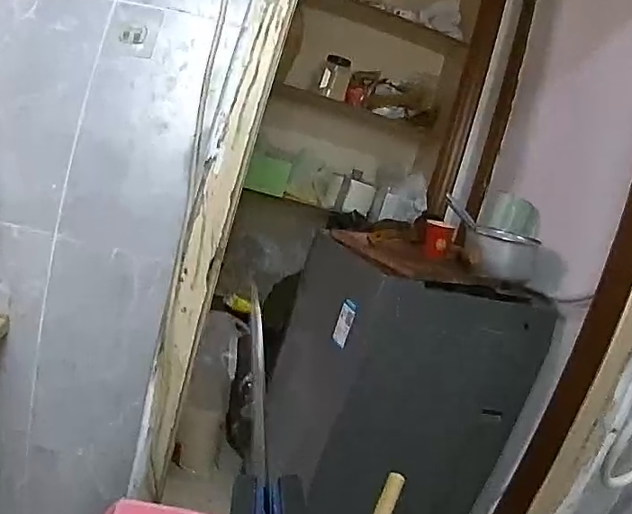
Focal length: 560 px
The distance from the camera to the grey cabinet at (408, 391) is 1155 mm.
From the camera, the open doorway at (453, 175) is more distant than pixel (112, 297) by 1295 mm.
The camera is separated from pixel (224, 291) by 1961 mm.
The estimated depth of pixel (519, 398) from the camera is 1251 mm.
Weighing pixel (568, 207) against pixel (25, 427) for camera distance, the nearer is pixel (25, 427).
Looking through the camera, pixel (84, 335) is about 653 mm away.
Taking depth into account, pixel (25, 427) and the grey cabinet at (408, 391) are 778 mm apart.
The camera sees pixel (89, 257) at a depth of 636 mm.
